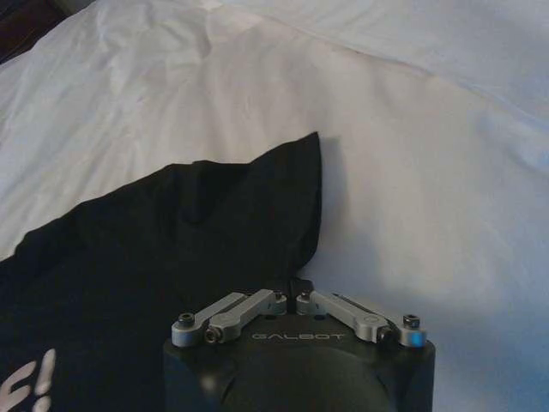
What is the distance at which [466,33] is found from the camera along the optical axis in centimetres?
24.5

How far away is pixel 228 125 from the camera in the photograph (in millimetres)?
374

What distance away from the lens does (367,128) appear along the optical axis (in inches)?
11.20

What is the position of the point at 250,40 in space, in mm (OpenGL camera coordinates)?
(-29, 232, -465)

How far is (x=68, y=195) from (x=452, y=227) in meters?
0.459

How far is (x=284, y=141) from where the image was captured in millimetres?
324

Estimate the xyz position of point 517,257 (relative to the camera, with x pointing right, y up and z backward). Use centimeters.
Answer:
(14.2, -2.8, -19.3)

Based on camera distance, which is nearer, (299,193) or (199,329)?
(199,329)

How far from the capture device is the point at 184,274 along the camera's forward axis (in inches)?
10.92

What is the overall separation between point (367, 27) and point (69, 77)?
0.721m

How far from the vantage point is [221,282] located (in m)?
0.257

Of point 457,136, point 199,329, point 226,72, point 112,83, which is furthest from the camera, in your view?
point 112,83

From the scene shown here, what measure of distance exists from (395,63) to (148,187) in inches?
10.75

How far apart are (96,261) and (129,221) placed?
5.0 centimetres

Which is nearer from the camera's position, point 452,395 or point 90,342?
point 452,395

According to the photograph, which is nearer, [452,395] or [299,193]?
[452,395]

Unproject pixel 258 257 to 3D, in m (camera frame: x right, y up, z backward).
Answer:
(-0.010, -0.037, -0.258)

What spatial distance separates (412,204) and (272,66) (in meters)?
0.258

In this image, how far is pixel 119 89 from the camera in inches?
23.34

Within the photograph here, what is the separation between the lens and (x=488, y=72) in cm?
22.9

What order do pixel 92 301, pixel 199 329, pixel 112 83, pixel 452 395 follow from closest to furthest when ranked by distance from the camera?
pixel 199 329 < pixel 452 395 < pixel 92 301 < pixel 112 83

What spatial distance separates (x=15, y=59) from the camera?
4.030ft

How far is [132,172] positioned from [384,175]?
305 millimetres
